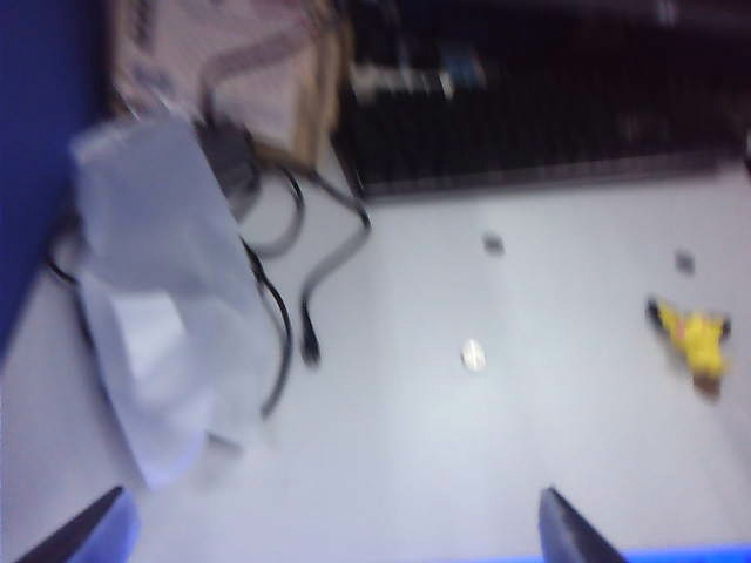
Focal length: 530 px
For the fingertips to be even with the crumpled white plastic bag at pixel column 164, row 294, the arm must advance 10 in.
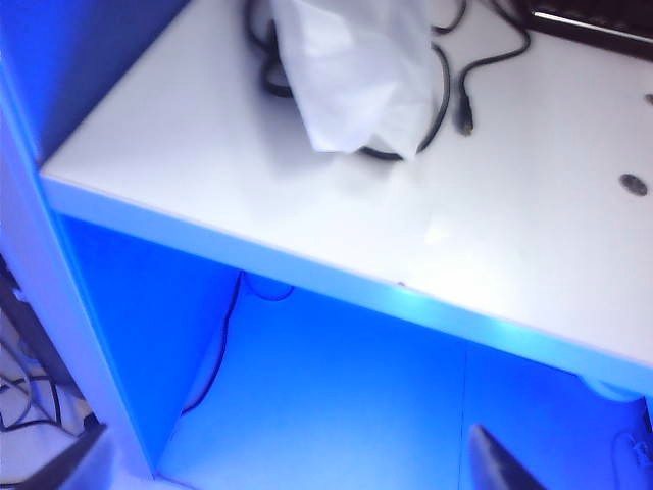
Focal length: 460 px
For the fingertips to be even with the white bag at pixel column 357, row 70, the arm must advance 7 in.
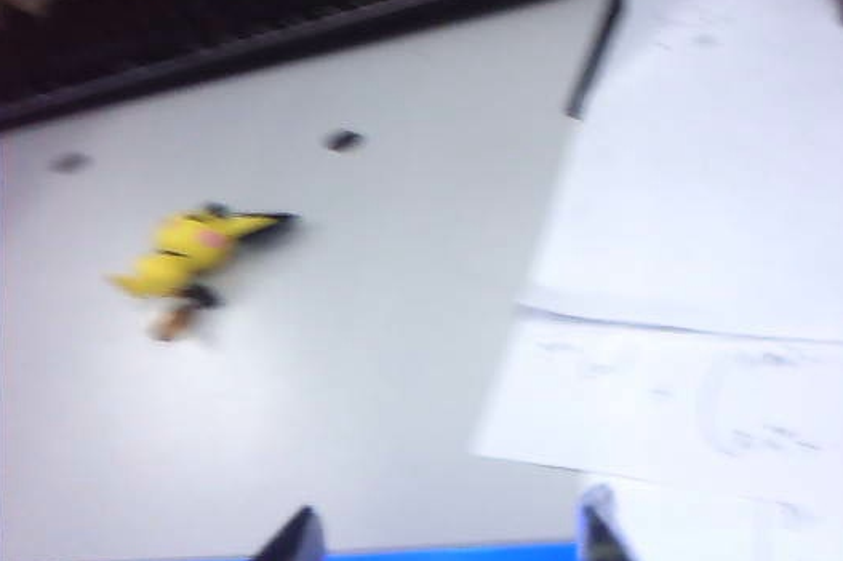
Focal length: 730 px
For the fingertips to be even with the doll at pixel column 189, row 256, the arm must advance 8 in.
